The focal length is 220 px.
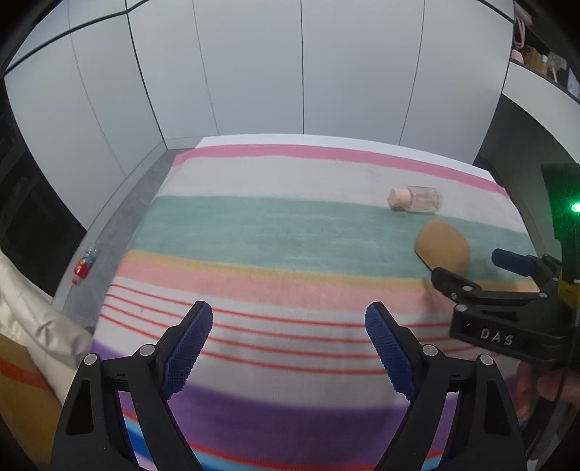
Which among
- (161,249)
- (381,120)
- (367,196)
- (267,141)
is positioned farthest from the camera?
(381,120)

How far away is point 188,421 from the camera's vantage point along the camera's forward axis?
114 mm

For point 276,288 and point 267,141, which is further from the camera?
point 267,141

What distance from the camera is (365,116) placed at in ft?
2.717

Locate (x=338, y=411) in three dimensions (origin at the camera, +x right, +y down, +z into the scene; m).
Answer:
(0.035, 0.116, 0.120)

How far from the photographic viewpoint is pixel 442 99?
0.622 meters

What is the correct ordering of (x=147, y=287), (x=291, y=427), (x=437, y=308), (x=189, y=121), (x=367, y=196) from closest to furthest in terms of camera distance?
1. (x=291, y=427)
2. (x=437, y=308)
3. (x=147, y=287)
4. (x=367, y=196)
5. (x=189, y=121)

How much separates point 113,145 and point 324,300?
1237 millimetres

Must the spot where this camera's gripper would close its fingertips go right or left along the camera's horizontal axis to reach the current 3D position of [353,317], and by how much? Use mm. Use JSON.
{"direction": "right", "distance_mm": 51}

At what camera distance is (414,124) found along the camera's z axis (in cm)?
77.8

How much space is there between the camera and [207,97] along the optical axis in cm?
88.5

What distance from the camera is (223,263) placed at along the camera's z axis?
0.629ft

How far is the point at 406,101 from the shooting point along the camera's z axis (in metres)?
0.703

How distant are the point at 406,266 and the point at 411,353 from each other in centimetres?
13.6

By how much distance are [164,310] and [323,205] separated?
18.5 centimetres

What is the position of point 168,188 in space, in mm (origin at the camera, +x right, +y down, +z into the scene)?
(-159, -75, 259)

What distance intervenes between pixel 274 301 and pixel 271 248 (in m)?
0.050

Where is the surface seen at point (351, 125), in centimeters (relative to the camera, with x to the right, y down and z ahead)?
(28.9, -54.8, 88.9)

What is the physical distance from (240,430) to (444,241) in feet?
0.793

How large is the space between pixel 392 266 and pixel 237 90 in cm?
104.7

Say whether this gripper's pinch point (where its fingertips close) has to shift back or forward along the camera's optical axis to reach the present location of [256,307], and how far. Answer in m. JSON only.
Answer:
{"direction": "forward", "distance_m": 0.038}

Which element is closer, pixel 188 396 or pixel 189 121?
pixel 188 396

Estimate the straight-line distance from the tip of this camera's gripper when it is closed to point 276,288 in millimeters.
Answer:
48

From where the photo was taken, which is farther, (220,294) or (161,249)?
(161,249)

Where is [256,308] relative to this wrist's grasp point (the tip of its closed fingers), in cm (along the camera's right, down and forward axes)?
(-2.4, 1.5, 3.7)

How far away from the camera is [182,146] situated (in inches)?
46.49

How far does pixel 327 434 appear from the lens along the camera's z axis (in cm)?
11.1
